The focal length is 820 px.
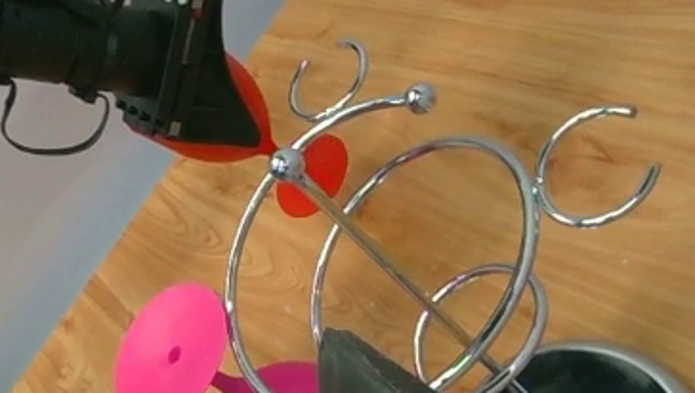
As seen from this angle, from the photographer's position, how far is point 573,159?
63.8cm

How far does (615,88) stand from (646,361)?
0.723 ft

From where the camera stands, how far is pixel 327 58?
86.1 centimetres

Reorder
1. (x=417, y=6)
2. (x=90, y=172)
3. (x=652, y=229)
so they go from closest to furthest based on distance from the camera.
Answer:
1. (x=652, y=229)
2. (x=417, y=6)
3. (x=90, y=172)

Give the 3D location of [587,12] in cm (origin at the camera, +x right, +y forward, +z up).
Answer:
(17.9, 70.6, 14.3)

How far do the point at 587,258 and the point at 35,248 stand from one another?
1.954ft

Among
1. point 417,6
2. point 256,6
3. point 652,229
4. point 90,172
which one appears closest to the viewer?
point 652,229

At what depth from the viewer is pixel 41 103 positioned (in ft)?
2.81

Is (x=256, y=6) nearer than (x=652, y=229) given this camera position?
No

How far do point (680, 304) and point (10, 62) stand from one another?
1.383 feet

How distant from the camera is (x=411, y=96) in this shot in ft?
1.21

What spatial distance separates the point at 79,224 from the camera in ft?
3.03

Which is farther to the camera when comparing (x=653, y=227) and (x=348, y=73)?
(x=348, y=73)

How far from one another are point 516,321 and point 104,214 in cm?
53.3

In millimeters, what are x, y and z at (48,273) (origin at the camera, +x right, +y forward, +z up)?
(-349, 914, -90)

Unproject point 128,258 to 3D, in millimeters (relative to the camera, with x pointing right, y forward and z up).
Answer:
(-239, 872, -67)

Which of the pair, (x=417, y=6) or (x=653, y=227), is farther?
(x=417, y=6)

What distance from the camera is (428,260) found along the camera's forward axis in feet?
2.15

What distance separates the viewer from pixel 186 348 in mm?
395

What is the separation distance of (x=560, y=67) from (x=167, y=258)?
40.7 cm

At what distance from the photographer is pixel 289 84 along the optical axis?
2.867ft

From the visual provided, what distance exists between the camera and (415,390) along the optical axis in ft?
0.37

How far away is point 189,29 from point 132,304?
405 mm
